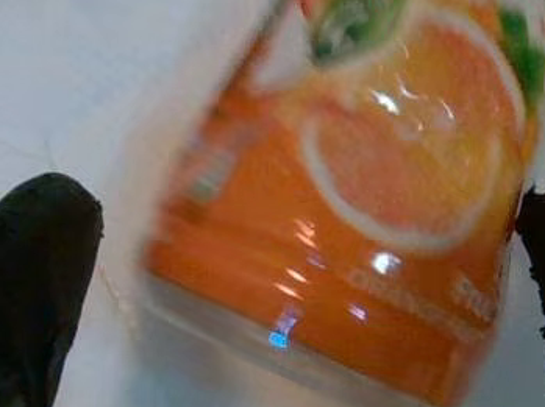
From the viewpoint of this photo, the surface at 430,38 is 10cm away.
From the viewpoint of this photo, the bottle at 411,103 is 9cm away.
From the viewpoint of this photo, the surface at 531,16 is 10cm away.
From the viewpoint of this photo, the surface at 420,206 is 9cm away.
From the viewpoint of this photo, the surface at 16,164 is 15cm away.
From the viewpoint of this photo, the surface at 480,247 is 9cm away.
